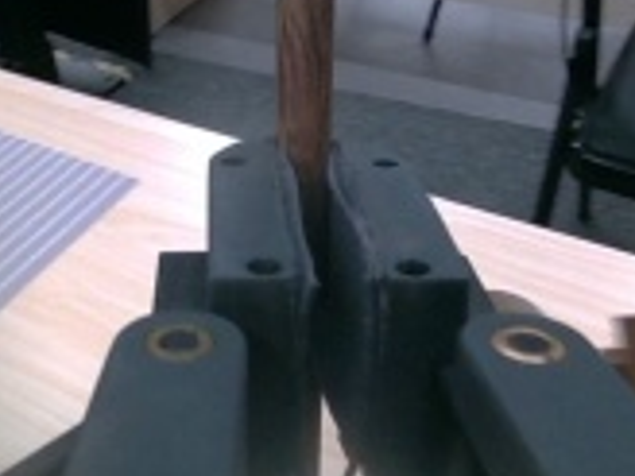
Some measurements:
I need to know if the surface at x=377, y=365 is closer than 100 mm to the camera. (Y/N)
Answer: Y
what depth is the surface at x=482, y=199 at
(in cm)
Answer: 160.4 cm
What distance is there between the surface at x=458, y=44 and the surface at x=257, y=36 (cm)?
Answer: 48.8 cm
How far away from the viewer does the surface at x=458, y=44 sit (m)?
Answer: 2.001 m
